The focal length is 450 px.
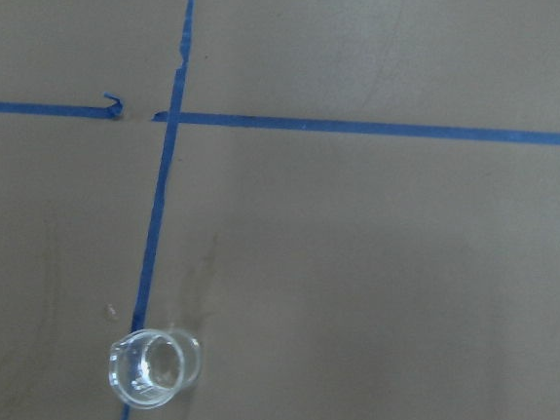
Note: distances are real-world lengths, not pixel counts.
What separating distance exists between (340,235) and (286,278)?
5.4 cm

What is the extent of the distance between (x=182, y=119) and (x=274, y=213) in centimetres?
11.6

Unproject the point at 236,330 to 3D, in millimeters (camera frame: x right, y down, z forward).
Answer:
(-34, 94, 349)

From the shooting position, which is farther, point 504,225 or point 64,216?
point 64,216

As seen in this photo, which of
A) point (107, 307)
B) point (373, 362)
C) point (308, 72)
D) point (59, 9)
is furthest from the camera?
point (59, 9)

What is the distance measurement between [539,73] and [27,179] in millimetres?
441

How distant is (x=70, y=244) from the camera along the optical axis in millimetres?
375

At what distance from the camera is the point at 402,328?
0.339 metres

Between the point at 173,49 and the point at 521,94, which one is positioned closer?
the point at 521,94

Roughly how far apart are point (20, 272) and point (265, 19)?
11.89 inches

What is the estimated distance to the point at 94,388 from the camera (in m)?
0.348

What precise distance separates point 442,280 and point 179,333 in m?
0.207

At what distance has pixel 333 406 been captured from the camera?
33.2cm

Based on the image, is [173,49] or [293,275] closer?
[293,275]

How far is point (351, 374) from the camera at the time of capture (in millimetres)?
336

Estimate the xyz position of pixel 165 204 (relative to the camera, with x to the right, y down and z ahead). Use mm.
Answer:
(-96, -5, 375)

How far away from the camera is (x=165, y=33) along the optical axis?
16.10 inches

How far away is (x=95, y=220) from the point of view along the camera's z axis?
377 millimetres

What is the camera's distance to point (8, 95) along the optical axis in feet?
1.343

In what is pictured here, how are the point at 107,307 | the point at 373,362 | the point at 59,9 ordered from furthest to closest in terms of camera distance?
1. the point at 59,9
2. the point at 107,307
3. the point at 373,362

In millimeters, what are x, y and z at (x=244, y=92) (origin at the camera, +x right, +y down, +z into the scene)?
(-30, -102, 390)

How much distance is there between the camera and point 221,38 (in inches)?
15.87

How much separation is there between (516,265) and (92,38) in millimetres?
411
